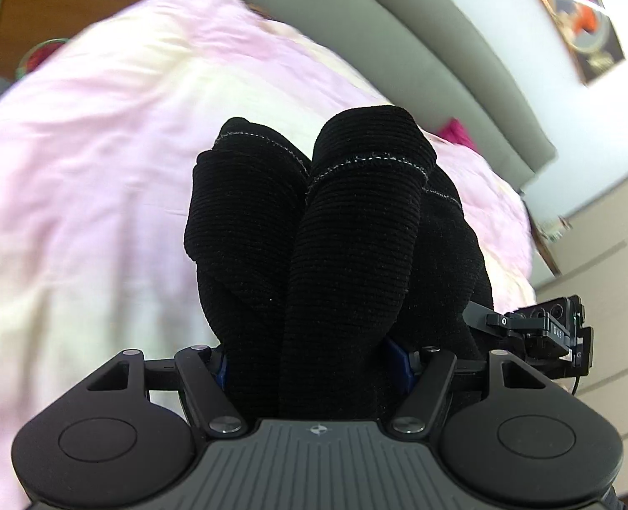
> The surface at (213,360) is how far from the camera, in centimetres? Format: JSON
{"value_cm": 10}
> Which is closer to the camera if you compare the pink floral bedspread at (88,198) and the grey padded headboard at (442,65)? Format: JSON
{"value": "pink floral bedspread"}
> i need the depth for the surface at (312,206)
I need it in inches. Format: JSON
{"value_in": 4}
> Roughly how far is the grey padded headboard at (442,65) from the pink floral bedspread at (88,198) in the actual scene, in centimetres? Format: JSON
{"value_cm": 139}
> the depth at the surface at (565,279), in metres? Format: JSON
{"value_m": 1.70}
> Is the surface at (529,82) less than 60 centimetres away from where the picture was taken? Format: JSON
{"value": false}
